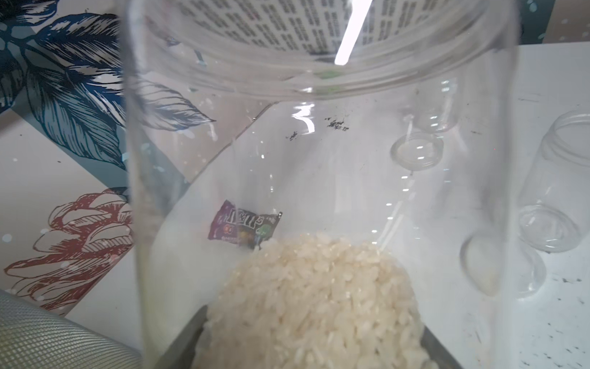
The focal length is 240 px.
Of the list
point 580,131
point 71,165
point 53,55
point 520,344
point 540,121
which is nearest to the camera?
point 580,131

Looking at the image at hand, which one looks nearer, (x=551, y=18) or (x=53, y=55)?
(x=53, y=55)

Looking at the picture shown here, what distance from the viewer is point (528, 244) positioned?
241 millimetres

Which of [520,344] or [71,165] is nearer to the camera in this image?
[520,344]

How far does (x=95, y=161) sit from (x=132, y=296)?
0.222 m

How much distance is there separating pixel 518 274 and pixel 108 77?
613mm

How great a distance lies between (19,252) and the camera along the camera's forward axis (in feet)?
1.262

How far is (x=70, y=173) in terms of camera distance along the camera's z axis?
40.7 cm

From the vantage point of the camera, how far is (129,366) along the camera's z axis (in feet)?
0.884

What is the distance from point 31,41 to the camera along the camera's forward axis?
13.58 inches

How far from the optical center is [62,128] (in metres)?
0.389

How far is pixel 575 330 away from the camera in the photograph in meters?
0.194

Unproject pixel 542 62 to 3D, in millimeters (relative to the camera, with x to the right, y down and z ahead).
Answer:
(419, -193, 391)

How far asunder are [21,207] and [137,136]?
7.35 inches

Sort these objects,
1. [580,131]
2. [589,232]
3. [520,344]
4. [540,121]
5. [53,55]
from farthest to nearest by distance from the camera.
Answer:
1. [53,55]
2. [540,121]
3. [589,232]
4. [520,344]
5. [580,131]

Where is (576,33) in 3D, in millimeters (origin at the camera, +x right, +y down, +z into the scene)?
(522, -262, 425)

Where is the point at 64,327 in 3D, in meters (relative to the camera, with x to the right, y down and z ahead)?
(-0.212, 0.123, 0.235)

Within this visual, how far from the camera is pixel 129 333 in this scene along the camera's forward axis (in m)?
0.339

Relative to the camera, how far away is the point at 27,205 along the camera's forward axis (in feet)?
1.247

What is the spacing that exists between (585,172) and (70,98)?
0.613 metres

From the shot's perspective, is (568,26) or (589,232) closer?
(589,232)

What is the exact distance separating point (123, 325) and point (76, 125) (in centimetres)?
29.7

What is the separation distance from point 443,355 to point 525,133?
38.9 cm
